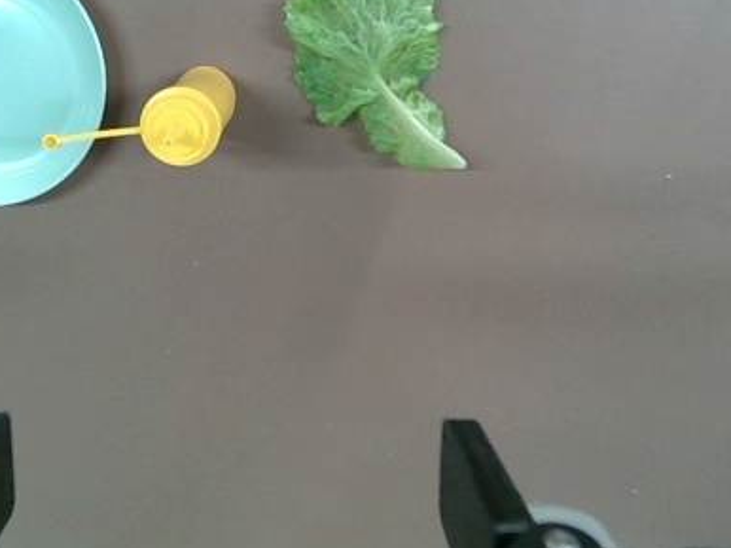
<question>If I'm looking through this camera, how far away is the green lettuce leaf at pixel column 362, row 27?</question>
<answer>Approximately 0.537 meters.</answer>
<question>For the green lettuce leaf at pixel column 362, row 27, give the up-or-down offset from the gripper's boresight in the wrist image.</question>
<answer>The green lettuce leaf at pixel column 362, row 27 is 0.119 meters up.</answer>
<question>For alignment with the green lettuce leaf at pixel column 362, row 27, what lateral step should the arm take?</question>
<answer>Best guess: 0.074 meters right.</answer>
